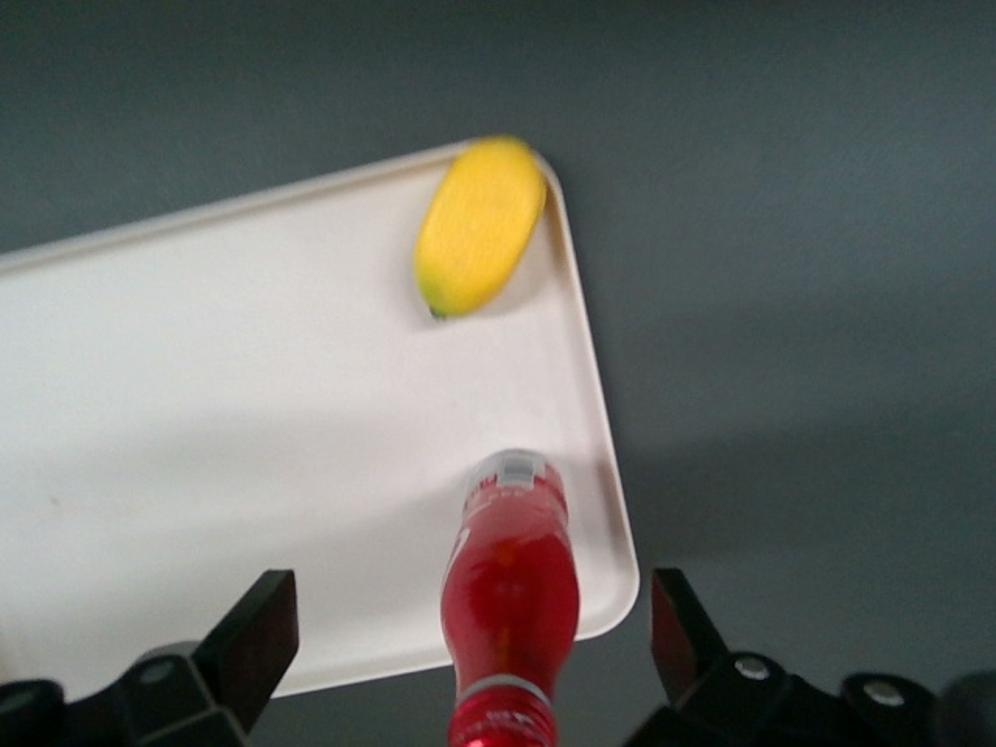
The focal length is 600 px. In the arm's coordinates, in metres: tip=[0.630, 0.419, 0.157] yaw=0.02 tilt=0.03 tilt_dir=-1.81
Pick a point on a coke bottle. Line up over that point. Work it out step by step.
Coke bottle: at (511, 576)
Going straight down, the gripper lands at: (491, 421)
Gap right in the image ≈ 0.011 m
Gap up in the image ≈ -0.019 m
Image right, in the arm's axes = (cos(yaw), sin(yaw)) = (cos(0.02), sin(0.02)) = (1.000, 0.020)
Image up, in the arm's axes = (-sin(yaw), cos(yaw)) = (-0.020, 1.000)
Move = gap right × image right + gap up × image up = 0.011 × (1.000, 0.020) + (-0.019) × (-0.020, 1.000) = (0.011, -0.019) m
New position = tip + move = (0.630, 0.419) + (0.011, -0.019) = (0.641, 0.400) m
Distance to move = √(0.011² + (-0.019)²) = 0.022 m
Lined up already (within 0.02 m)? 0.022 ≥ 0.02, so no
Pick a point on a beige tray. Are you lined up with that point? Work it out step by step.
Beige tray: at (235, 389)
Going straight down, the gripper lands at: (491, 421)
Gap right in the image ≈ -0.138 m
Gap up in the image ≈ 0.020 m
Image right, in the arm's axes = (cos(yaw), sin(yaw)) = (cos(0.02), sin(0.02)) = (1.000, 0.020)
Image up, in the arm's axes = (-sin(yaw), cos(yaw)) = (-0.020, 1.000)
Move = gap right × image right + gap up × image up = -0.138 × (1.000, 0.020) + 0.020 × (-0.020, 1.000) = (-0.138, 0.017) m
New position = tip + move = (0.630, 0.419) + (-0.138, 0.017) = (0.492, 0.436) m
Distance to move = √((-0.138)² + 0.017²) = 0.139 m
Lined up (within 0.02 m)? 0.139 ≥ 0.02, so no
